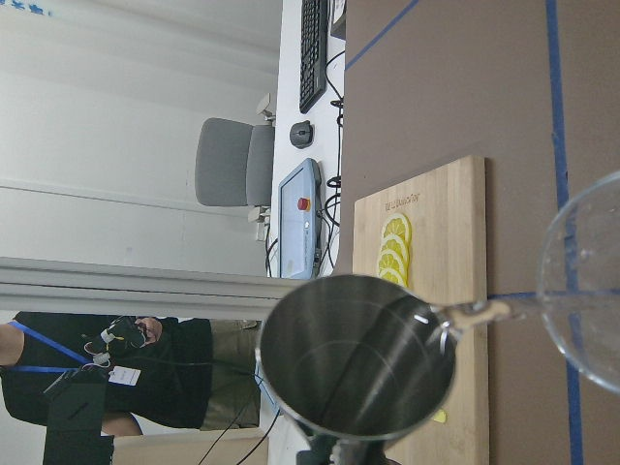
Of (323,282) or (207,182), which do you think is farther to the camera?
(207,182)

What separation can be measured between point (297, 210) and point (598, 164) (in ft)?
2.736

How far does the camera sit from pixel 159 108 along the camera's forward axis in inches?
102.02

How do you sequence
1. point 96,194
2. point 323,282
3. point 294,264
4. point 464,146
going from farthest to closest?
point 96,194 > point 294,264 > point 464,146 > point 323,282

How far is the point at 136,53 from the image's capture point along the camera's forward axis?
2555 mm

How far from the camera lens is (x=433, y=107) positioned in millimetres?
537

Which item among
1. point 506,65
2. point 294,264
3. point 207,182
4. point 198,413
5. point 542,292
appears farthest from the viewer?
point 207,182

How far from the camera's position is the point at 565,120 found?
0.371m

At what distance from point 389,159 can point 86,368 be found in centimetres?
93.9

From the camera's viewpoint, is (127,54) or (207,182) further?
(127,54)

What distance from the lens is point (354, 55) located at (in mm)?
752

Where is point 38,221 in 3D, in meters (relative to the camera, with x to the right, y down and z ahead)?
(-1.388, -0.070, 2.293)

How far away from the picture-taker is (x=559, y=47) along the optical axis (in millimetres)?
383

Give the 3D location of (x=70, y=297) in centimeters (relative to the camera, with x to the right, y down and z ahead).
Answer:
(-29.0, 7.6, 54.4)

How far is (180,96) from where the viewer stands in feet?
8.679

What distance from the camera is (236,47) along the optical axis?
2529mm

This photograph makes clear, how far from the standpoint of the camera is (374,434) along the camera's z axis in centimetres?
22.4

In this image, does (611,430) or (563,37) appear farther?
(563,37)

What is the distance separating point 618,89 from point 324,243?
28.77 inches

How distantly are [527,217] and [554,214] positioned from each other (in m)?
0.026

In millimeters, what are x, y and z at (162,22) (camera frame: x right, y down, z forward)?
(-777, -1114, 2359)

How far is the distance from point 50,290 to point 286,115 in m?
0.984

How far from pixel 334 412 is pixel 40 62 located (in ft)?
9.029
